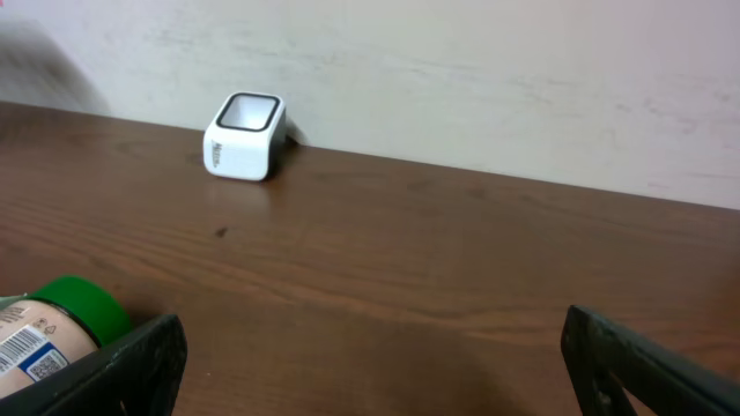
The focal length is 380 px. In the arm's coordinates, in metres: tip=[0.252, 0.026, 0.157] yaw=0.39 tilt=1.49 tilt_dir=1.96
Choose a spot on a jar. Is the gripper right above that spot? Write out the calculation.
Jar: pixel (65, 321)
Going straight down, the gripper lands: below the picture
Offset right in the picture: about -0.166 m
Offset up in the picture: about 0.087 m
Picture right, in the arm's axes = (cos(yaw), sin(yaw)) = (cos(0.39), sin(0.39)) = (0.925, 0.380)
Picture up, in the arm's axes = (-sin(yaw), cos(yaw)) = (-0.380, 0.925)
Move = offset right * picture right + offset up * picture up = -0.166 * (0.925, 0.380) + 0.087 * (-0.380, 0.925) = (-0.187, 0.017) m
Target = tip + move = (0.252, 0.026) + (-0.187, 0.017) = (0.065, 0.043) m
Length of the move = sqrt((-0.187)^2 + 0.017^2) = 0.188 m
Lined up (within 0.02 m)? 0.188 >= 0.02, so no
